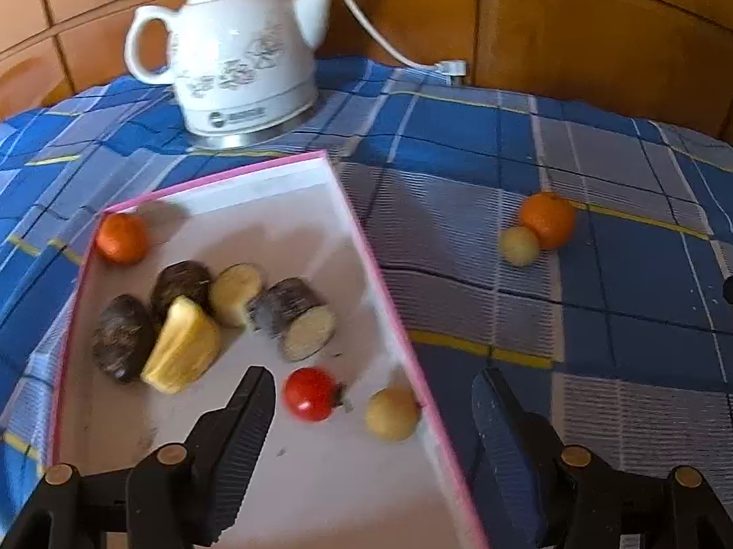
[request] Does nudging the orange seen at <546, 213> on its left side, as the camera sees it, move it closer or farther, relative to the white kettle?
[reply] farther
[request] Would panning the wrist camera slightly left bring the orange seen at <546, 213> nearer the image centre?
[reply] no
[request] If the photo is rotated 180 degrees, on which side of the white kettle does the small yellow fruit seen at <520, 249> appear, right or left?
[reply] left
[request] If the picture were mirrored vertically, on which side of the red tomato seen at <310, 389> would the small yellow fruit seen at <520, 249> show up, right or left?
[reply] right
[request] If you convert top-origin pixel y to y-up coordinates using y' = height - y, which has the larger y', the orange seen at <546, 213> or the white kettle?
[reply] the white kettle
